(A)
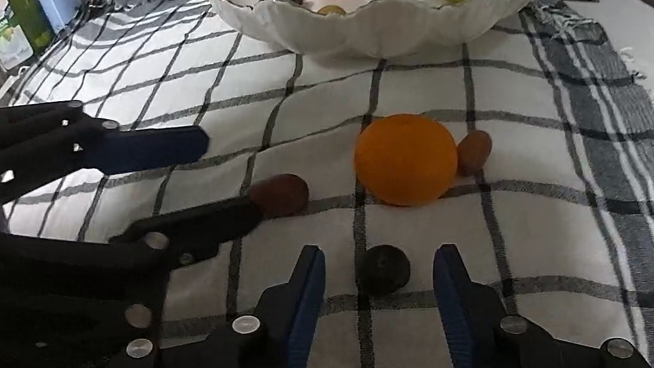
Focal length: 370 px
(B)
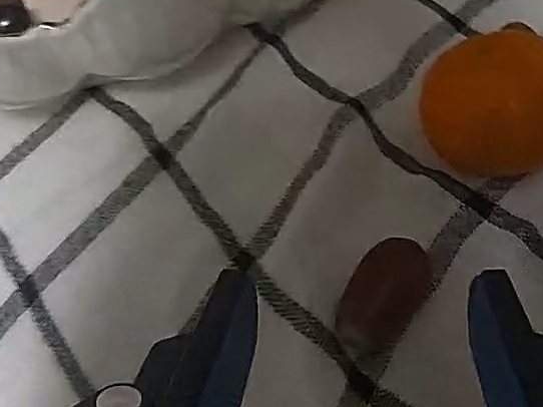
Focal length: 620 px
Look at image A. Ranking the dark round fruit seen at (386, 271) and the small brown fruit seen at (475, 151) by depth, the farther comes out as the small brown fruit.
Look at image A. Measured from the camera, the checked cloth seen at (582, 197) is 6.6 in away.
